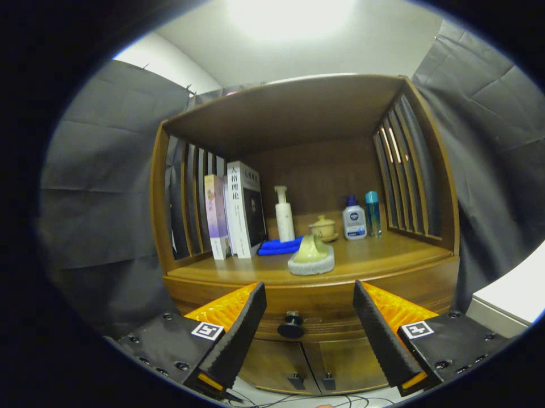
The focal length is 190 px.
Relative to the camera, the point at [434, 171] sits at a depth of 21 centimetres.
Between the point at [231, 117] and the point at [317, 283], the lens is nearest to the point at [317, 283].
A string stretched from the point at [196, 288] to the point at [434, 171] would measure 48 centimetres.
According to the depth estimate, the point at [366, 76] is 24 centimetres from the camera.
